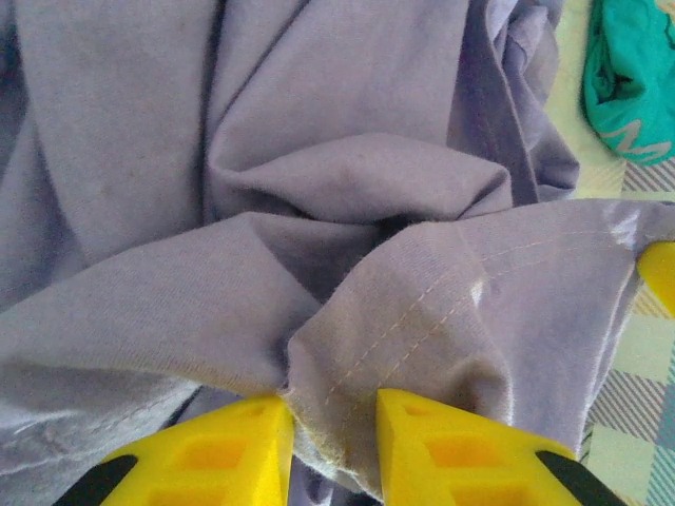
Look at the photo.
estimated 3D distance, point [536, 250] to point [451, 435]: 9 cm
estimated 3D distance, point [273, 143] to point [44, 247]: 6 cm
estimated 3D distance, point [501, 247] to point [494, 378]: 5 cm
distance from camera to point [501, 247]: 13 cm
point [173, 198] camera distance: 10 cm
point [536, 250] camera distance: 14 cm
